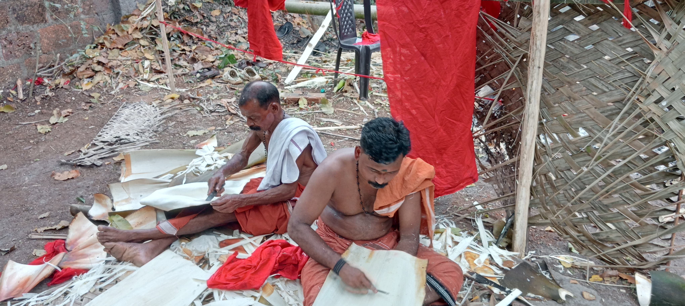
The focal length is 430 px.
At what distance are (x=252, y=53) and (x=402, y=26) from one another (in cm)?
222

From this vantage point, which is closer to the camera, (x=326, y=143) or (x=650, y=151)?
(x=650, y=151)

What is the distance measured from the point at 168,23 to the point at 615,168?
6.80 meters

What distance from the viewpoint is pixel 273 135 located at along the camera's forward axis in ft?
9.46

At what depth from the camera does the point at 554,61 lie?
253cm

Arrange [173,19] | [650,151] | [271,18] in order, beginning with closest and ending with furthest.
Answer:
[650,151] < [271,18] < [173,19]

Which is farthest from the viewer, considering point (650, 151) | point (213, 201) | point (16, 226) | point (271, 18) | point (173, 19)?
point (173, 19)

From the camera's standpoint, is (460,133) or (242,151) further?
(242,151)

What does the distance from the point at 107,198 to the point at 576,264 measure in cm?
336

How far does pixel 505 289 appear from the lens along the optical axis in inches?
98.1

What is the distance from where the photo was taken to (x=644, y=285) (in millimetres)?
2514

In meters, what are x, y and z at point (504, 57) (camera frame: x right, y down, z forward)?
(1.02, -0.60, 2.67)

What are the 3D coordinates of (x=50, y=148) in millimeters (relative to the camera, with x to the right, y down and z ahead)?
(-3155, -50, 4602)

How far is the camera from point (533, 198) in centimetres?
280

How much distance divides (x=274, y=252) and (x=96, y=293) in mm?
1073

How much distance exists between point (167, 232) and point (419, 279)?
1735mm

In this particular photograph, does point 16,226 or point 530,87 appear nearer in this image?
point 530,87

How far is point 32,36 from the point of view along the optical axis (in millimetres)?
5660

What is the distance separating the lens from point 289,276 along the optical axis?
8.25 feet

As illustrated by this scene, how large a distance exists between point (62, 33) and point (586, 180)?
22.1ft

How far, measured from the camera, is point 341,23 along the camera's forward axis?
5.75 m

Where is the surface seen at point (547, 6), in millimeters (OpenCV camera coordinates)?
(1121, -801, 2328)

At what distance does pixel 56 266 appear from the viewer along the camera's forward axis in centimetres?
272
